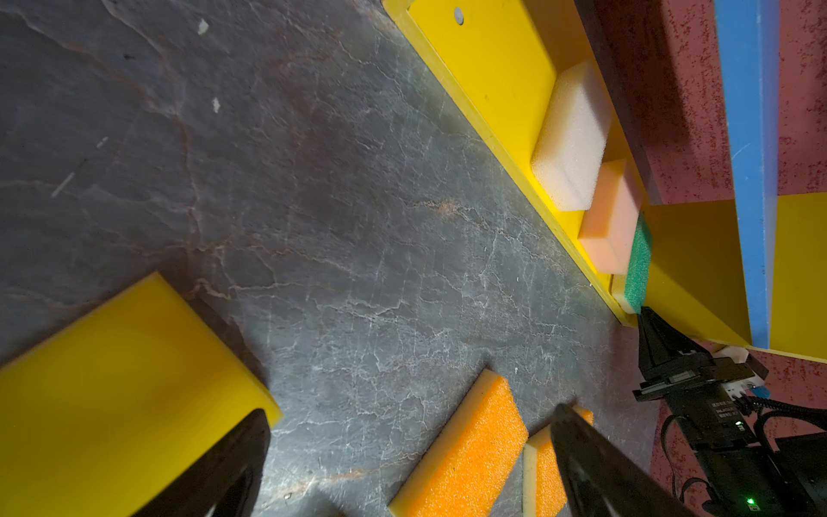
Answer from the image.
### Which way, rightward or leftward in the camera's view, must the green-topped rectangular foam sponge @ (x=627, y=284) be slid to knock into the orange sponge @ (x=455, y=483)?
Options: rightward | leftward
leftward

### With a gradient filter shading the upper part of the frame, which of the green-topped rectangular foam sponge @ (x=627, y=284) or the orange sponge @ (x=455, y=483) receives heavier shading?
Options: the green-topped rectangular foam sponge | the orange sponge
the green-topped rectangular foam sponge

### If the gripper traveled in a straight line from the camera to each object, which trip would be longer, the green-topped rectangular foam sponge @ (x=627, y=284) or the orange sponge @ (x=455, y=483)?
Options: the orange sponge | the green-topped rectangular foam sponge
the green-topped rectangular foam sponge

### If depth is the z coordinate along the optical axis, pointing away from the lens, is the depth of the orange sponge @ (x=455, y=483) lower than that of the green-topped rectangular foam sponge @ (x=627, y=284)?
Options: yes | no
yes

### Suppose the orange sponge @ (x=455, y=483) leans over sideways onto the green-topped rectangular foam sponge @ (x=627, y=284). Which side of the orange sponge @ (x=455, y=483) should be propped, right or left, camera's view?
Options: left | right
right

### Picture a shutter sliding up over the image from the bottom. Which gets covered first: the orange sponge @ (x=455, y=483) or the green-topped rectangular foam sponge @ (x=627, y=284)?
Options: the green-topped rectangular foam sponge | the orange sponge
the orange sponge

